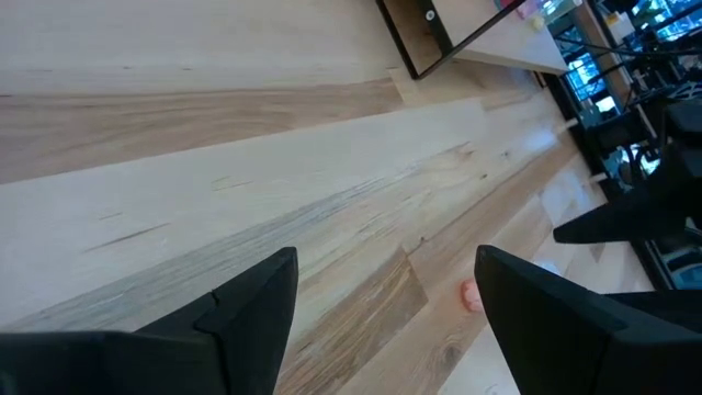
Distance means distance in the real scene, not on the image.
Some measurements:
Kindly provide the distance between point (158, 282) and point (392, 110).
~0.210 m
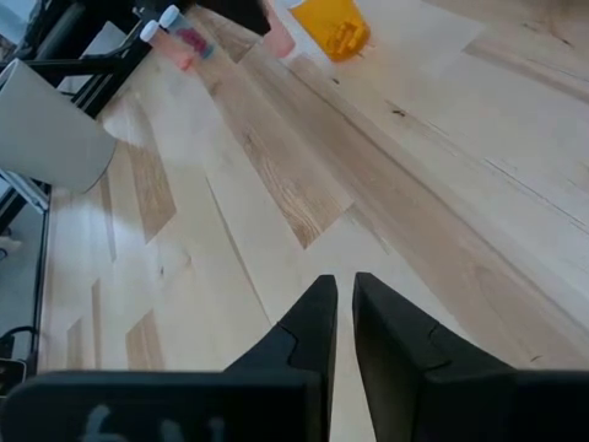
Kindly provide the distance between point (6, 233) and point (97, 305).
~0.463 m
